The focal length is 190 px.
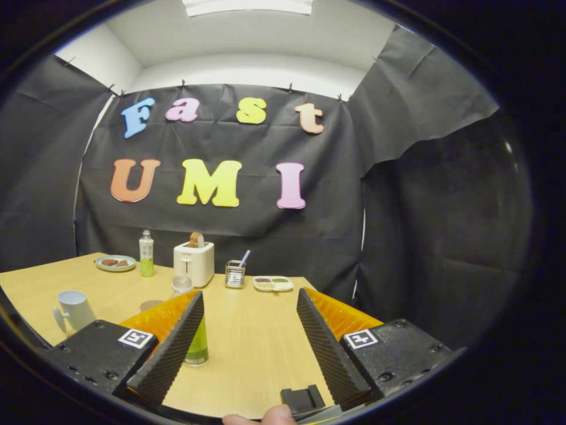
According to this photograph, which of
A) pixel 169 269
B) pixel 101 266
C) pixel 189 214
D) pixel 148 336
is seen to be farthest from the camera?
pixel 189 214

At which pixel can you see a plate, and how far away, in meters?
(116, 264), 0.566 meters

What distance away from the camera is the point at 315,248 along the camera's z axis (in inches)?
40.02

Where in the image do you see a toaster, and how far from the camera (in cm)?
[194,262], 60.1 cm

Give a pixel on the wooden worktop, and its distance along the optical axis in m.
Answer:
(253, 349), 0.298 m

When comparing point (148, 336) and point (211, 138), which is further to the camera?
point (211, 138)

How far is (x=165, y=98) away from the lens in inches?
36.13

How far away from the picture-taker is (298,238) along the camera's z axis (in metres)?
1.01

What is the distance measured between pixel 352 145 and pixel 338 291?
1.03m

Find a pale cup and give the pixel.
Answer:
(72,310)

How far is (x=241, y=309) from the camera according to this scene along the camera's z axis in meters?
0.49

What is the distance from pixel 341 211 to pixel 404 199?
0.40 metres

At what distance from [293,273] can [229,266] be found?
1.384 ft

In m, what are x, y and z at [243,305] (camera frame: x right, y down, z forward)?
(-0.114, 0.334, 0.519)

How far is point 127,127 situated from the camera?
0.83 metres

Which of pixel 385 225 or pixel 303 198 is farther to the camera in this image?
pixel 303 198

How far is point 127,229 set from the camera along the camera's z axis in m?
0.79

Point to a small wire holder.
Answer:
(235, 274)

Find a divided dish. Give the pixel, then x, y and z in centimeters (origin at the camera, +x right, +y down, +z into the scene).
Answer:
(273, 284), at (-2.8, 32.1, 69.6)

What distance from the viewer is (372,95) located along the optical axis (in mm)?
801

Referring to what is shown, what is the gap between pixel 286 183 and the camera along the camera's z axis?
1030mm

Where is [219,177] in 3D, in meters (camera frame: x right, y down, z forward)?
(-0.340, -0.218, 0.980)

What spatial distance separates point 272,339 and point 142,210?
0.96 meters
